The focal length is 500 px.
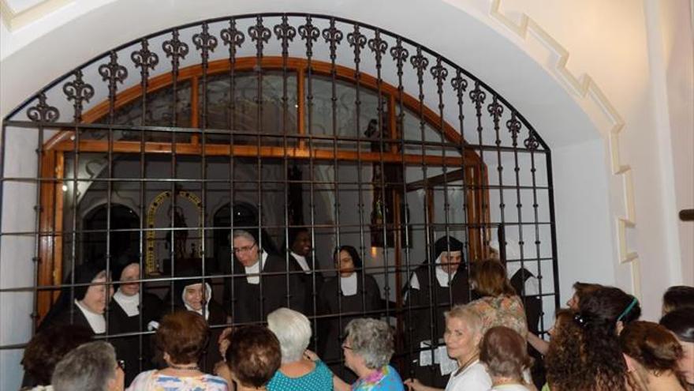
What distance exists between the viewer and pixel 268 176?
4.96 metres

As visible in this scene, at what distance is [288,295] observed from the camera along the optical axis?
2.52 metres

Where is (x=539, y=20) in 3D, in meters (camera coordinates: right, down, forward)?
(1.13, -1.02, 2.92)

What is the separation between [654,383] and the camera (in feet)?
5.22

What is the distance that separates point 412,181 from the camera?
14.8 ft

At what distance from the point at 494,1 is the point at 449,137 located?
1.16m

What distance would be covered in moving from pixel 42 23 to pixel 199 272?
1.55 meters

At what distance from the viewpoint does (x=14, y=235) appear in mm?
2320

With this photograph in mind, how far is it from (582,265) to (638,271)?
316 millimetres

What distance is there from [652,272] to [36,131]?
3.67 metres

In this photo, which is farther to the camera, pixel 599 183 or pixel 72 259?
pixel 599 183

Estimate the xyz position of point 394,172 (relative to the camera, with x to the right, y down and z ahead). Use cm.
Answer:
(41, -20, 432)

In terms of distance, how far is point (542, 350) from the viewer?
2.66 metres

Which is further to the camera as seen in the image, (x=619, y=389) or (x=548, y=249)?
(x=548, y=249)

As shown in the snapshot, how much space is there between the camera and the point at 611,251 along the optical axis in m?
3.09

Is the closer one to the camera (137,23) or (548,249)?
(137,23)

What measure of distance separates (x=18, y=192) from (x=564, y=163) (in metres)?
3.22

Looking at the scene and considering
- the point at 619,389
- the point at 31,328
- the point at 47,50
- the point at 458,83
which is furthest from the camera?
the point at 458,83

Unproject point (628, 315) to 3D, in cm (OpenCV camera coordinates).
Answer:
(110, 47, 194)

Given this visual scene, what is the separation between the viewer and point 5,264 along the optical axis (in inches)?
91.1

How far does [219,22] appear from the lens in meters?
2.66

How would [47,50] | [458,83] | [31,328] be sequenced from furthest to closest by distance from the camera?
[458,83], [31,328], [47,50]

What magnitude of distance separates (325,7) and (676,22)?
2.38 meters
